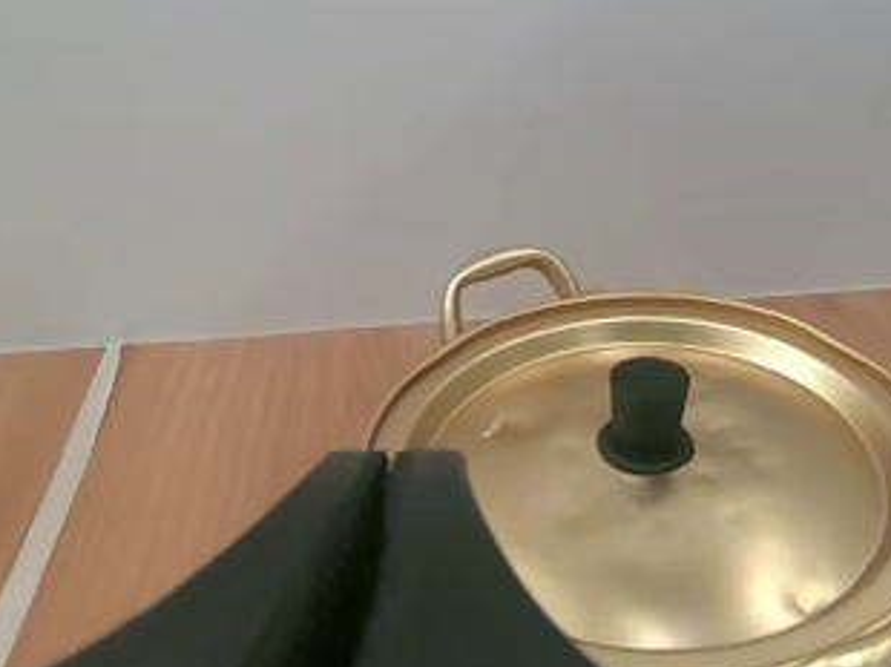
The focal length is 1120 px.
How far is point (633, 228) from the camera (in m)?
0.521
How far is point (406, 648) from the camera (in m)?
0.075
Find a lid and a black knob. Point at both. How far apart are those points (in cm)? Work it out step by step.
Lid: at (714, 493), depth ≈ 30.4 cm
Black knob: at (645, 438), depth ≈ 31.1 cm
Gap across the image ≈ 2.3 cm
Depth gap = 31.1 - 30.4 = 0.7 cm
Distance = √(gap across the image² + depth gap²) = √(2.3² + 0.7²) = 2.4 cm
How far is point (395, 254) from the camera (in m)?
0.517
